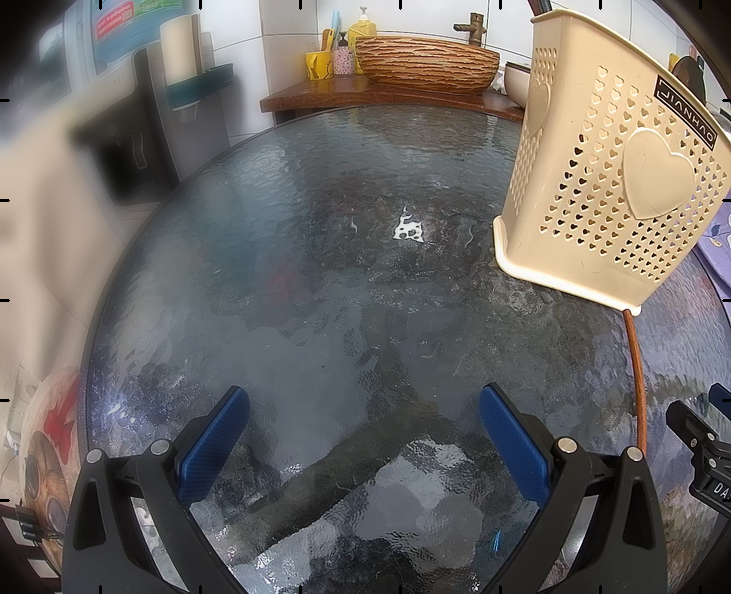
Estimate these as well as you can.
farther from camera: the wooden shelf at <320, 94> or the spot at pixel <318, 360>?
The wooden shelf at <320, 94>.
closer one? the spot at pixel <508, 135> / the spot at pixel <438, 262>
The spot at pixel <438, 262>.
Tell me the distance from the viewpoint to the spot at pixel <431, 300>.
About 14.7 cm.
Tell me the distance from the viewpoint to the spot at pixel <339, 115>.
About 36.1 cm.
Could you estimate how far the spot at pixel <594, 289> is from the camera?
About 13.9 cm.
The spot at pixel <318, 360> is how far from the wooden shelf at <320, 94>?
About 63.7 cm.
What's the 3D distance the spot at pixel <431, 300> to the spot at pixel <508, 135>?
About 37.8 cm.
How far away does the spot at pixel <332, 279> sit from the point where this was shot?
About 15.7 cm.
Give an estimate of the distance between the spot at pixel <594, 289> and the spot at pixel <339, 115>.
About 40.9 cm.
